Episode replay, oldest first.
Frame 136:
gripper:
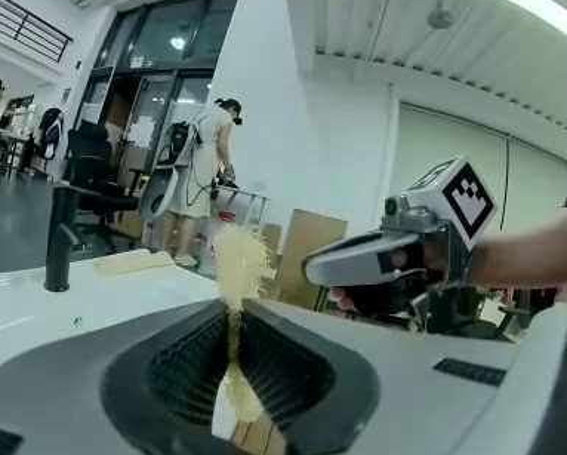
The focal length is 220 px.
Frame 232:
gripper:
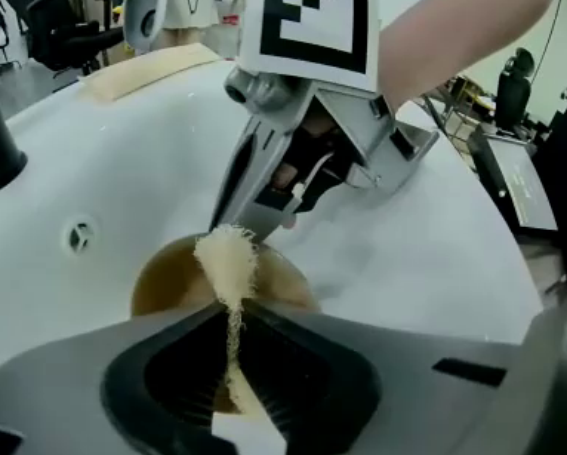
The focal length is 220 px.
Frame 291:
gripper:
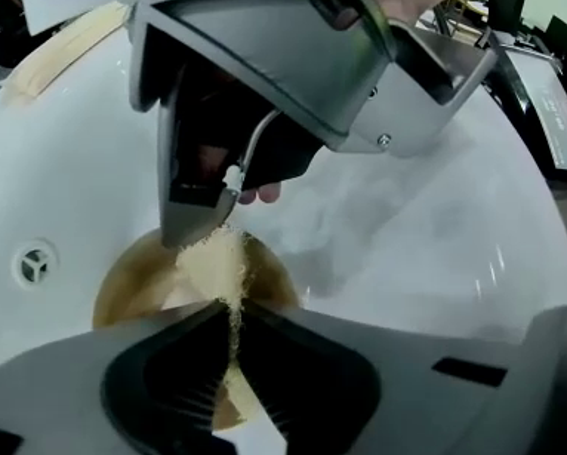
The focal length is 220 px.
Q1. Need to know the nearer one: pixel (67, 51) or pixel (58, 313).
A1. pixel (58, 313)

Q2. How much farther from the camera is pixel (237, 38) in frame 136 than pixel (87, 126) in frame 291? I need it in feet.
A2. 8 feet

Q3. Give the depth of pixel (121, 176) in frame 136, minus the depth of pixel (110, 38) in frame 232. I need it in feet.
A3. 8 feet

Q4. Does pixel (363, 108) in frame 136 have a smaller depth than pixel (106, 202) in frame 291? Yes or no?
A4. no

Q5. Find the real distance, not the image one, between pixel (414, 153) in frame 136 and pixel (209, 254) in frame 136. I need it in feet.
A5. 8 feet

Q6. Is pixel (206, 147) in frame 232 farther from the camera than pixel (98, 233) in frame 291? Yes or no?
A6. yes

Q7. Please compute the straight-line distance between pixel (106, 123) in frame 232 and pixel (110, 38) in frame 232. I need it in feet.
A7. 5 feet

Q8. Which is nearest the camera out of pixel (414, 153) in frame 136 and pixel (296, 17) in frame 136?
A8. pixel (296, 17) in frame 136

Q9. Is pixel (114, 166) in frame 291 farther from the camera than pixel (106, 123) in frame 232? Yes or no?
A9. no

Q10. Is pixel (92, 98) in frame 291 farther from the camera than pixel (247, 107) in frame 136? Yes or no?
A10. no

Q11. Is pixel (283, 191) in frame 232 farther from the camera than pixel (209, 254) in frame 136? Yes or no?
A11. no

